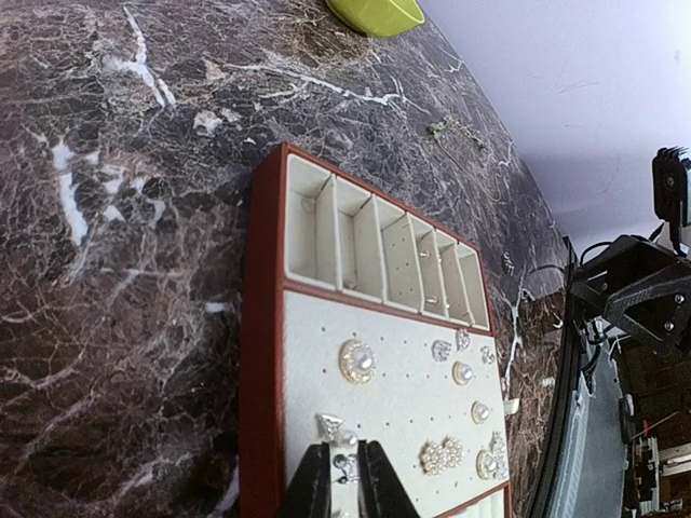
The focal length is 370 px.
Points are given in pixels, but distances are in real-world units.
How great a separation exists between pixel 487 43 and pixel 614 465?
86.0 cm

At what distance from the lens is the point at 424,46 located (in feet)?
1.466

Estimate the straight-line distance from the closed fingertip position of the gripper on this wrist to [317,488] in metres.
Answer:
0.026

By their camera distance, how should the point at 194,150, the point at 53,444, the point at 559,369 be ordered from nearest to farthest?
1. the point at 53,444
2. the point at 194,150
3. the point at 559,369

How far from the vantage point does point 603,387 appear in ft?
1.701

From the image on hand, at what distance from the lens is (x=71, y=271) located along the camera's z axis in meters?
0.093

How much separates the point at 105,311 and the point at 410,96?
0.316 m

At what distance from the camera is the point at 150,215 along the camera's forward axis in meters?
0.118

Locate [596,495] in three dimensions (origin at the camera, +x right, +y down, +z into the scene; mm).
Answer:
(362, 329, 354)

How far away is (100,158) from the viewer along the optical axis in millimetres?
110

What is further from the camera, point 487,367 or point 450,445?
point 487,367

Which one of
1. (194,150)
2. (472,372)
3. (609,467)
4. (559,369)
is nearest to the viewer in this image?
(194,150)

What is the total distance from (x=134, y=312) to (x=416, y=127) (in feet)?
0.881

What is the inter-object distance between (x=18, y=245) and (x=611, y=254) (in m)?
0.331

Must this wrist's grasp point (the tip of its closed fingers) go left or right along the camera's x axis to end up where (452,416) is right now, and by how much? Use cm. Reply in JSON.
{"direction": "right", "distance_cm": 5.1}

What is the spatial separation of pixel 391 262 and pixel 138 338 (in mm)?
121

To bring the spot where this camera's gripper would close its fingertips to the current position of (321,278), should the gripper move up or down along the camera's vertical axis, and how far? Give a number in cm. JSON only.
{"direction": "up", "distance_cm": 4.7}

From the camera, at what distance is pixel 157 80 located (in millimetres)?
137

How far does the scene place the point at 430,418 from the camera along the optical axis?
0.143 m

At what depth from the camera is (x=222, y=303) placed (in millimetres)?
126

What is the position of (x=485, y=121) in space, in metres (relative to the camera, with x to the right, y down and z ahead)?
(0.222, -0.207, 0.497)

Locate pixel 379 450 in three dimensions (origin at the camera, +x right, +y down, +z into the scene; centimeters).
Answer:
(1.0, 4.7, 8.2)

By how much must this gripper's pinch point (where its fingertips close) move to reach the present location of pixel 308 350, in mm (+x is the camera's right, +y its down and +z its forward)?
(-12, -25, 24)

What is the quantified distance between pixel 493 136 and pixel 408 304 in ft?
1.432

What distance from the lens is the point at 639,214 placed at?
566 millimetres

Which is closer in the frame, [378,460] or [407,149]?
[378,460]

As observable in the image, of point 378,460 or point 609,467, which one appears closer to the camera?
point 378,460
